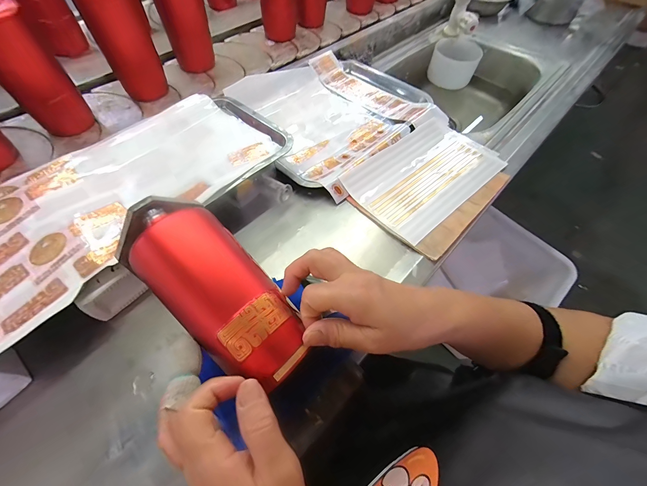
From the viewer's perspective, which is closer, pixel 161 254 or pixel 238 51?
pixel 161 254

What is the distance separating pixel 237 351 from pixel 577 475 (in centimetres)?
22.2

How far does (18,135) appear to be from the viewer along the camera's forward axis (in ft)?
1.505

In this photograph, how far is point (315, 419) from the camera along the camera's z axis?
27.1 cm

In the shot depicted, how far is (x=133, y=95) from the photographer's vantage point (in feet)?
1.695

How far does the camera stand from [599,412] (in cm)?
18.4

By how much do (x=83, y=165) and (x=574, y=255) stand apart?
1703 mm

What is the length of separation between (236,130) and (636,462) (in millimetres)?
519

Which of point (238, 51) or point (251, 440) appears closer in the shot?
point (251, 440)

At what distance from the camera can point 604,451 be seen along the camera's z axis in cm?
15.6

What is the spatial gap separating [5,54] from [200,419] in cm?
53.2

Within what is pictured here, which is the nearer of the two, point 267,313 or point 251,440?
point 251,440

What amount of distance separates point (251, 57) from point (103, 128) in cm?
33.5

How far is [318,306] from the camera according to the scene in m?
0.221

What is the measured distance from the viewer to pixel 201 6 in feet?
1.669

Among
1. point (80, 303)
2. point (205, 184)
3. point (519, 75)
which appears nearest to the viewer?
point (80, 303)

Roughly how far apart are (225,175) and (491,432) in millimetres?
405

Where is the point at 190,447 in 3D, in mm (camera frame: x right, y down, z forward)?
(-83, 128, 175)

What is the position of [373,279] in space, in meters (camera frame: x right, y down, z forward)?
(0.040, 0.030, 0.228)

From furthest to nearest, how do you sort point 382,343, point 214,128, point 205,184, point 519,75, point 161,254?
point 519,75, point 214,128, point 205,184, point 161,254, point 382,343

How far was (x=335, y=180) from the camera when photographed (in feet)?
1.430

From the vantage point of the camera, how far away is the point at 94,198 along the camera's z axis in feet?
1.181

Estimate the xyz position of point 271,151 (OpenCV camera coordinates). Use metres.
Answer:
(-0.079, -0.139, 0.425)
